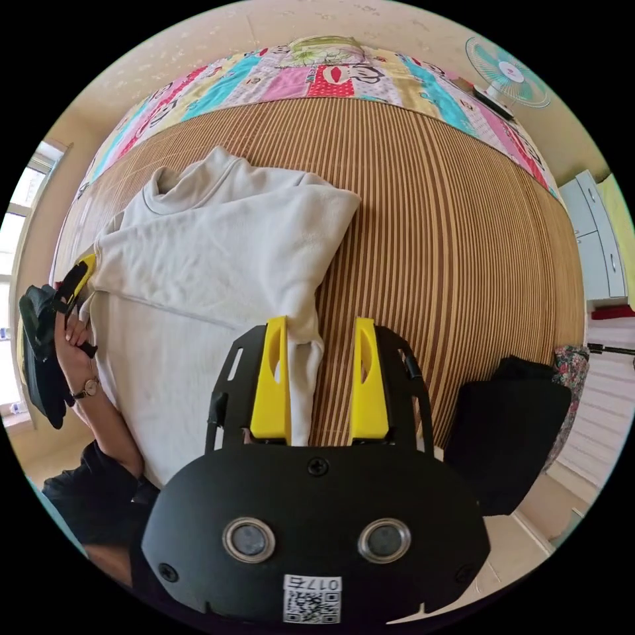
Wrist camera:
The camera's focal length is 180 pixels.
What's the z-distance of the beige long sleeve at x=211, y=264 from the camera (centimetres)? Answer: 27.3 cm.
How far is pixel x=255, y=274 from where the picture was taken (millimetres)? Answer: 267 mm.
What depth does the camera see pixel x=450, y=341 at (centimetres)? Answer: 26.9 cm.
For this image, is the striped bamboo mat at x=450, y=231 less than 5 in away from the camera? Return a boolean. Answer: False
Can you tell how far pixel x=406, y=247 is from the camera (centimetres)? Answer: 26.7 cm.
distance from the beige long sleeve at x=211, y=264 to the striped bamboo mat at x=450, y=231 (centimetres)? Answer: 42.7 cm.
